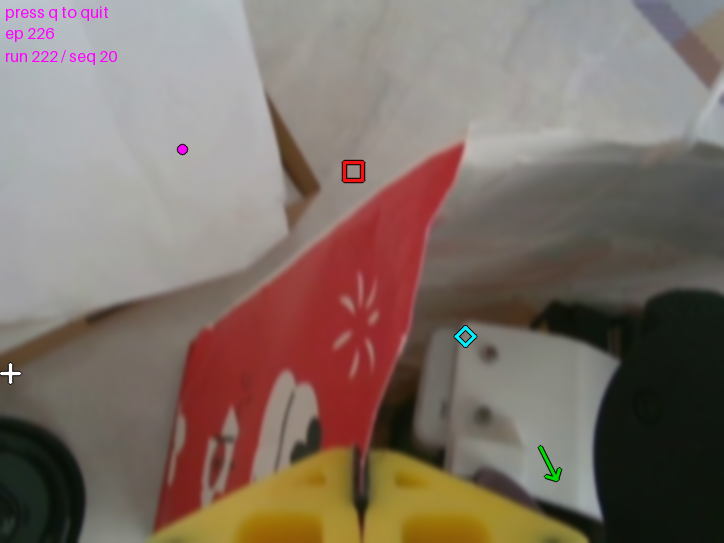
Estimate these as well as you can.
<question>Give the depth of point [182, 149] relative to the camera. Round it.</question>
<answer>30 cm.</answer>
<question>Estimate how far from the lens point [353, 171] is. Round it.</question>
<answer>40 cm.</answer>
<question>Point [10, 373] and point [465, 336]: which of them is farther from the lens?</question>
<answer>Point [10, 373].</answer>
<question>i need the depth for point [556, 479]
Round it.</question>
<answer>16 cm.</answer>
